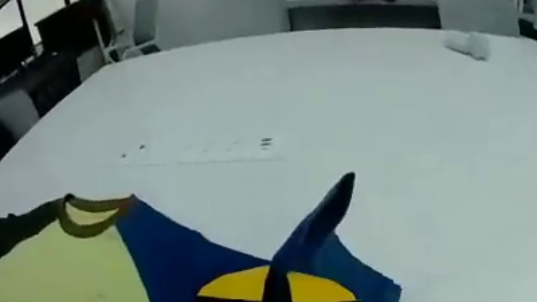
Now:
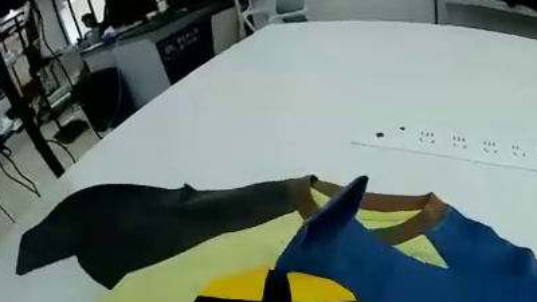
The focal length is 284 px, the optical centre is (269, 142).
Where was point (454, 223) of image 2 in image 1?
[141, 214]
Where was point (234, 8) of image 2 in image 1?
[97, 46]
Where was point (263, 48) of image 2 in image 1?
[88, 93]
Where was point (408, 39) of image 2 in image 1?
[203, 60]
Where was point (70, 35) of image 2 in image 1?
out of view
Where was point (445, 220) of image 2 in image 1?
[135, 212]
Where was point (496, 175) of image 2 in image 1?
[199, 171]
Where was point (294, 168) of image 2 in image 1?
[67, 190]
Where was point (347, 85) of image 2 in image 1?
[125, 117]
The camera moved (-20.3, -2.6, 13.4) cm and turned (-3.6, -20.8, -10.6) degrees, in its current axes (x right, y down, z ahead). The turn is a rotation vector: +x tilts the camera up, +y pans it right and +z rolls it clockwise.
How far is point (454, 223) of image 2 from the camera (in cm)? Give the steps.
Same point in image 1: (141, 214)
Lens distortion: too large to triangulate
Estimated depth ≈ 20.1 cm
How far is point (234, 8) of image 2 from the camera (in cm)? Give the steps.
Same point in image 1: (97, 46)
Lens distortion: too large to triangulate
Estimated depth ≈ 227.6 cm
